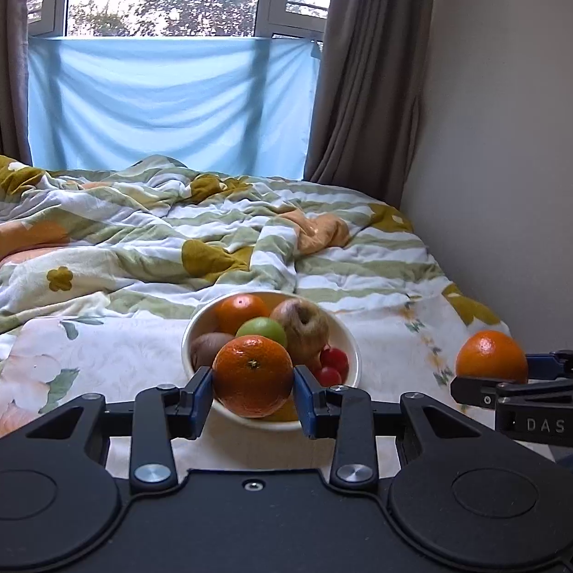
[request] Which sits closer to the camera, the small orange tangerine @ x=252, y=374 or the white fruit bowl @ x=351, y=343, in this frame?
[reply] The small orange tangerine
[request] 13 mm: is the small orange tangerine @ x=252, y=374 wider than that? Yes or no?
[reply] Yes
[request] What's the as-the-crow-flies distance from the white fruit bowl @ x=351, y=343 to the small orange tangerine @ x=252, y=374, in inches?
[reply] 11.2 in
